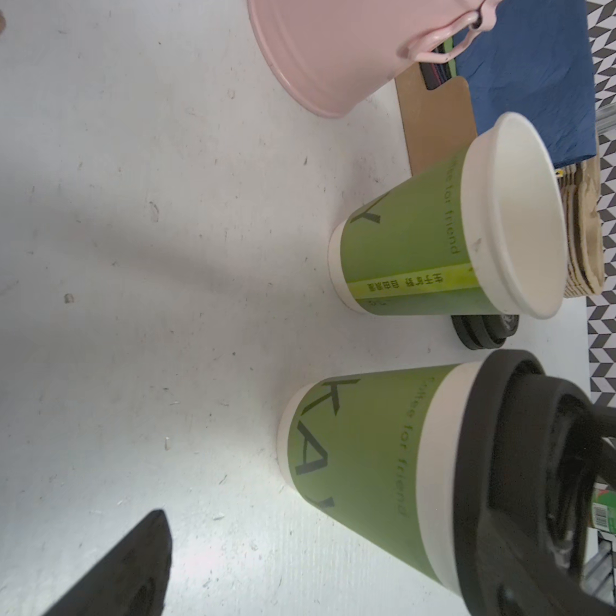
<question>is the pink bucket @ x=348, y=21 more right than the gripper fingers</question>
<answer>Yes</answer>
<question>Give the two-axis move, ignoring depth, that centers the gripper on the green paper cup @ x=457, y=244. A rough figure will do.</question>
<answer>Right by 67 mm, then up by 39 mm</answer>
<question>fingertips to the green paper cup @ x=457, y=244, forward component along the tool axis only? A rough figure will do.</question>
<answer>99 mm</answer>
